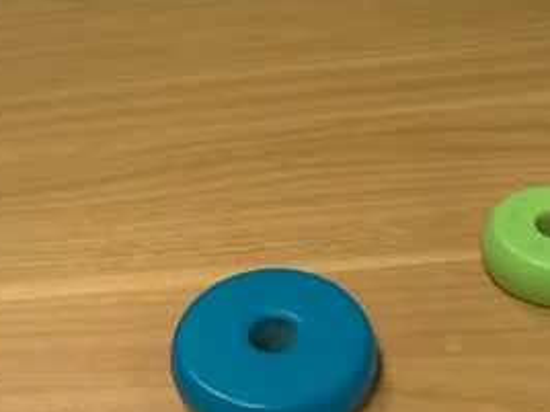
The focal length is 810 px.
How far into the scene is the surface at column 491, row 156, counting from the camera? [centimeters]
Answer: 36.3cm.
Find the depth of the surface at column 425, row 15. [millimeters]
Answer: Its depth is about 477mm.
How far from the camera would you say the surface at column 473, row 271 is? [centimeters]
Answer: I'd estimate 30.4cm.
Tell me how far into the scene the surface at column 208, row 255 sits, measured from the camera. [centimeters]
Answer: Somewhere near 31.9cm.
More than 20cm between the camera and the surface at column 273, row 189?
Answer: yes
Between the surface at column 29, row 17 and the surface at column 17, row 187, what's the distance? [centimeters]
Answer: I'd say 17.8cm.
